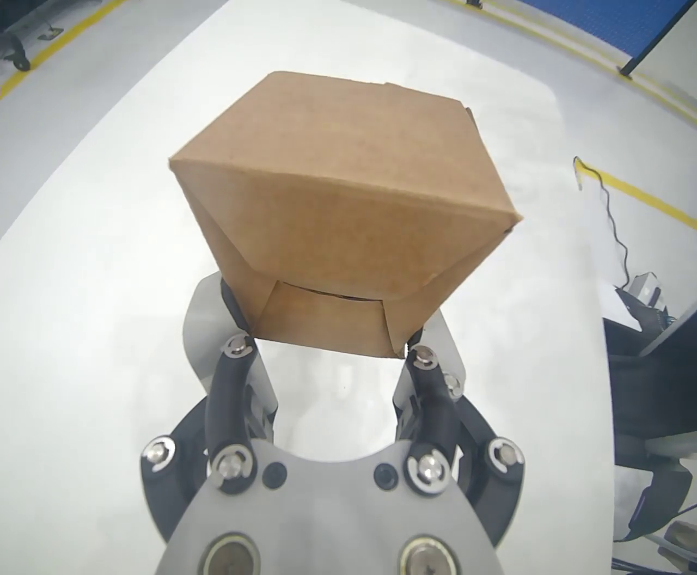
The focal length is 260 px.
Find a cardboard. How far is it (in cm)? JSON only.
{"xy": [344, 206], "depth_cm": 5.8}
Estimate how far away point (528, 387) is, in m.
0.233
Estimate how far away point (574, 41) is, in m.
1.899
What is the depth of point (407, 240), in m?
0.063
